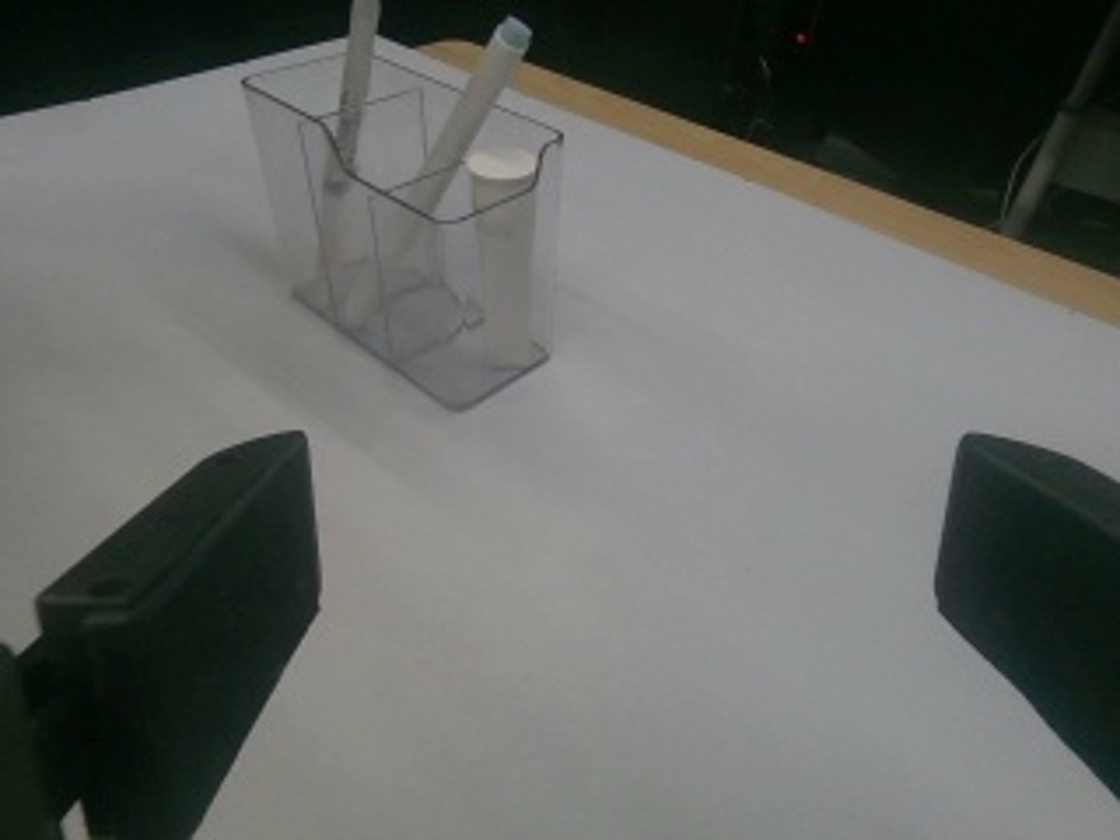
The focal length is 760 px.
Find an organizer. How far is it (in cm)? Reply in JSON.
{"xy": [397, 274], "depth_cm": 28.8}
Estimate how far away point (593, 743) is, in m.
0.214
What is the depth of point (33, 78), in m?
0.667
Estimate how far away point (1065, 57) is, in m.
1.576
